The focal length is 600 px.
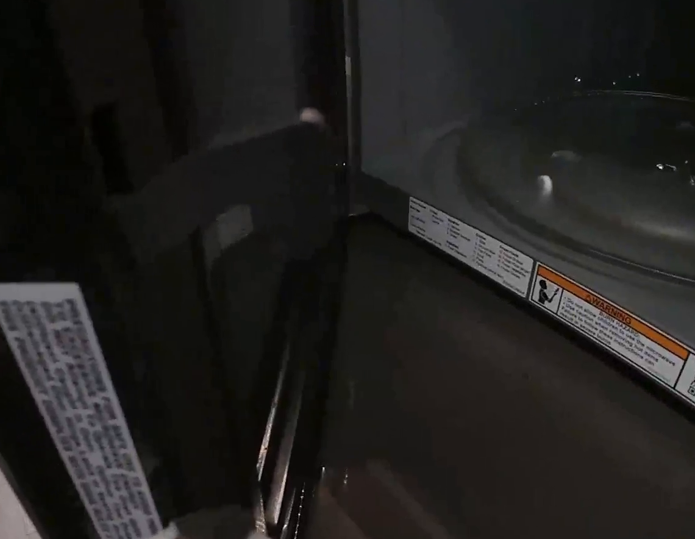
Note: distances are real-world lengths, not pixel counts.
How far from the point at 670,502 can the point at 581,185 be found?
0.760ft

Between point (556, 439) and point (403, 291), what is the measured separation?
0.154 meters

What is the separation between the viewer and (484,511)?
0.907 feet

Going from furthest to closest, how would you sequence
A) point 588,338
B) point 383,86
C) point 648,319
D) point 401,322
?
1. point 383,86
2. point 401,322
3. point 588,338
4. point 648,319

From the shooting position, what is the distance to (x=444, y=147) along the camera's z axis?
513 mm

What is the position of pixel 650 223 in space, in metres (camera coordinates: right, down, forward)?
(0.189, -0.031, 0.394)

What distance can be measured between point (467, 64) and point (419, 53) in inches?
2.22

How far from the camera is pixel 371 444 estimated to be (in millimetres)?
311

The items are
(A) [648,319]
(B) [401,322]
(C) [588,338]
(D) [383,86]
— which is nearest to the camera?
(A) [648,319]

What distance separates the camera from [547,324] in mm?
397

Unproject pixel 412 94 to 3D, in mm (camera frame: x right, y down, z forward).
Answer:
(53, -140, 504)

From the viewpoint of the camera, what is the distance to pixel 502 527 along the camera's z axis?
0.269 m

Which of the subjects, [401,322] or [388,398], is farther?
[401,322]

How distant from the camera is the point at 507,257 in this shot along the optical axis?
0.399 m

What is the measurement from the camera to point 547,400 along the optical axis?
13.37 inches

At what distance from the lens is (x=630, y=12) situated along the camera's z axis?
1.961 feet

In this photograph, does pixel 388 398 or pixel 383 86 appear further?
pixel 383 86

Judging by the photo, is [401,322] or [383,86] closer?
[401,322]

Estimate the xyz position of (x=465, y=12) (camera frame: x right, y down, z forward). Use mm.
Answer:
(96, -205, 504)

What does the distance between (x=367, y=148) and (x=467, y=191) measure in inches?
3.72

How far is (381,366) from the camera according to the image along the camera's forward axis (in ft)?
1.197

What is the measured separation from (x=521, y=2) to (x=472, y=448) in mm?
398

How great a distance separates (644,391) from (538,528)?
12.0 cm
